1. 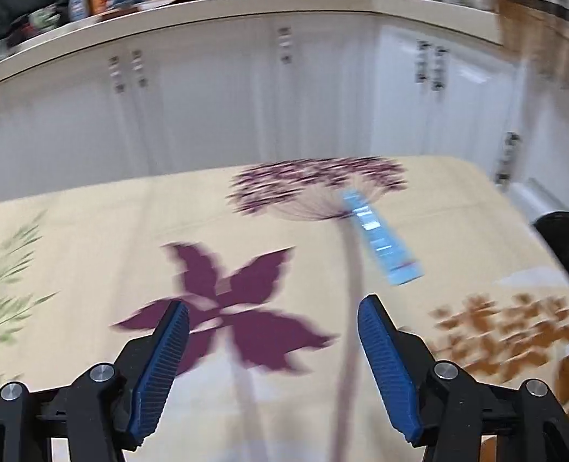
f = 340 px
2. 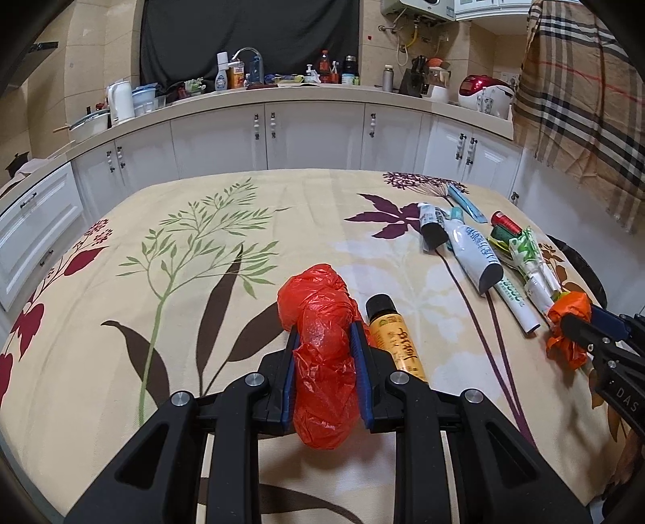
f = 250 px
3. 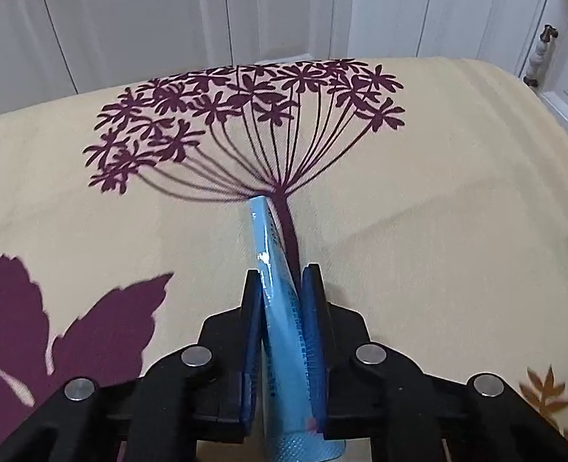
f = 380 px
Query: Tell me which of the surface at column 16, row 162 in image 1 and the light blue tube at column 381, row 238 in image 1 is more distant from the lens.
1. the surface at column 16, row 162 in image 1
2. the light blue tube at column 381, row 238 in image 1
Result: 1
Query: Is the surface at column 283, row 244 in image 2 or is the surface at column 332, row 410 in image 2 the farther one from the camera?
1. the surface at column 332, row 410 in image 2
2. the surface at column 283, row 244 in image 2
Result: 2
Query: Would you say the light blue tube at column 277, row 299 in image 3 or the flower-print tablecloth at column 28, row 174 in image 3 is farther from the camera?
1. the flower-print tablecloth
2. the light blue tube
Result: 1
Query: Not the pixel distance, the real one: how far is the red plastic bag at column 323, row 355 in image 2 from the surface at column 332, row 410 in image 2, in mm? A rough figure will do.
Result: 21 millimetres
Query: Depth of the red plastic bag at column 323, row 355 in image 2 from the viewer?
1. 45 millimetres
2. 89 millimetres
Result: 2
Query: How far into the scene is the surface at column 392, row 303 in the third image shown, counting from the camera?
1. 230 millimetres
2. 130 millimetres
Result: 2
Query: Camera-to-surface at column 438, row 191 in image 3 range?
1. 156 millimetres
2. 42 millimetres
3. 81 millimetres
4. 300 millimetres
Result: 1
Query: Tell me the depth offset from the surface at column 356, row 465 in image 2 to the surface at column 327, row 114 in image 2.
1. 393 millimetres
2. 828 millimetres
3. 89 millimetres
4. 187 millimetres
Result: 2
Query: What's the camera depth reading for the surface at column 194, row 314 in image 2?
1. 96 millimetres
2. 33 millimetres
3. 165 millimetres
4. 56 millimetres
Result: 3
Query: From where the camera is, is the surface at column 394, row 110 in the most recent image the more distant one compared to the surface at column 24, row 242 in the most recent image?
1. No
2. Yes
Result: 2
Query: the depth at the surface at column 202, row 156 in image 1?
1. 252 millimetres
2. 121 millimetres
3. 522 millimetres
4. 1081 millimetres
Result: 4
